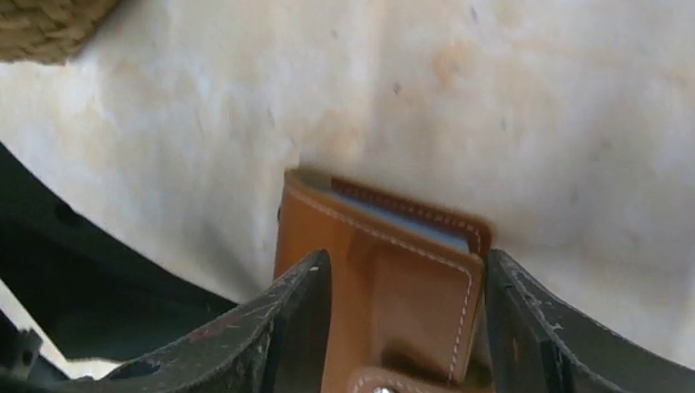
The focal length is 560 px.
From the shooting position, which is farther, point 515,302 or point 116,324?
point 116,324

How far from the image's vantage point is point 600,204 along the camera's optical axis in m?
0.134

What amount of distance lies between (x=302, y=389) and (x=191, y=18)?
0.516 ft

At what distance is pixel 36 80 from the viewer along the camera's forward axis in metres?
0.297

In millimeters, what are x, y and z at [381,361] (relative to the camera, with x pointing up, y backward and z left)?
(-48, -162, -10)

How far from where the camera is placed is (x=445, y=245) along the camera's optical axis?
5.74 inches

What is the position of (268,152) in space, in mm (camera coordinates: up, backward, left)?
(16, -204, 27)

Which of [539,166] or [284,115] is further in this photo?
[284,115]

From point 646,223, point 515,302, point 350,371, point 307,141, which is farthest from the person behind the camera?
point 307,141

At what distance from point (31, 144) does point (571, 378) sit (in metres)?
0.313

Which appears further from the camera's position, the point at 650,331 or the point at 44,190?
the point at 44,190

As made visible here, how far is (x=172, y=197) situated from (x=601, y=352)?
199mm

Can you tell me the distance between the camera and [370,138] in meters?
0.175

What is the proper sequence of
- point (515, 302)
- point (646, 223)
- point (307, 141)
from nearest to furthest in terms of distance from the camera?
1. point (515, 302)
2. point (646, 223)
3. point (307, 141)

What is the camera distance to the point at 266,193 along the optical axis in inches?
8.22

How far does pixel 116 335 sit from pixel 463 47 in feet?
0.500

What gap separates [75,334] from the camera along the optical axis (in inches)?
8.13

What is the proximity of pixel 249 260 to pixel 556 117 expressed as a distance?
13.1 cm

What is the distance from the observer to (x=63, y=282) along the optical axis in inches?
7.39

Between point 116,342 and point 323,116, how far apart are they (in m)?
0.108

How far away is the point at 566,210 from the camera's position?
0.140 meters

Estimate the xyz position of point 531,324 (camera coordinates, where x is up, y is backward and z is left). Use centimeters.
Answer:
(-2.2, -9.2, -3.1)

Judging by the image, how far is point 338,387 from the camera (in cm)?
17.6
